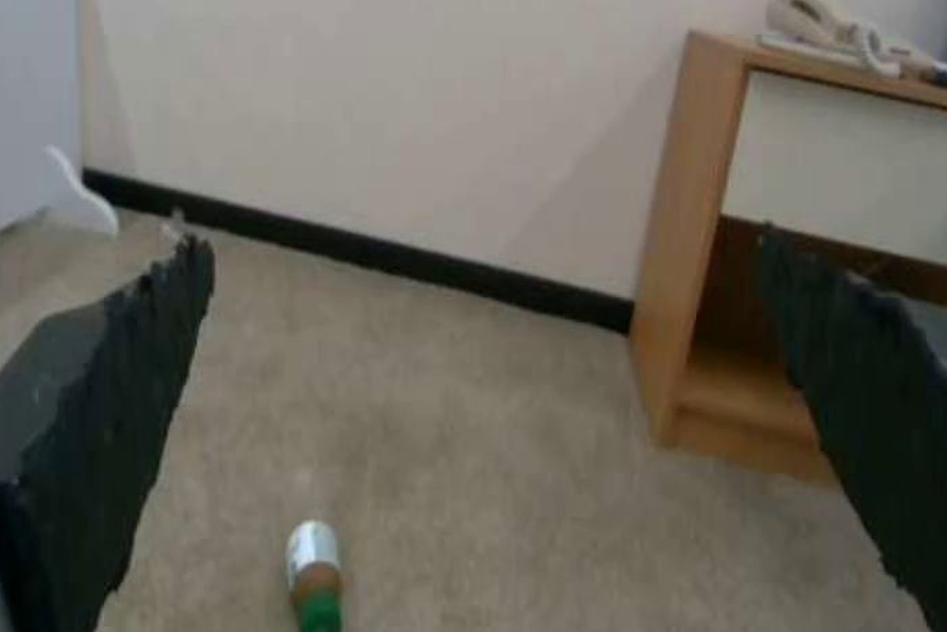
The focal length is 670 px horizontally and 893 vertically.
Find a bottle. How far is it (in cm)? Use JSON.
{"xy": [311, 583], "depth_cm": 61.8}
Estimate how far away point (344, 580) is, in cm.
69.4
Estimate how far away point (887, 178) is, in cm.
84.0
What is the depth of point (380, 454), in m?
0.87
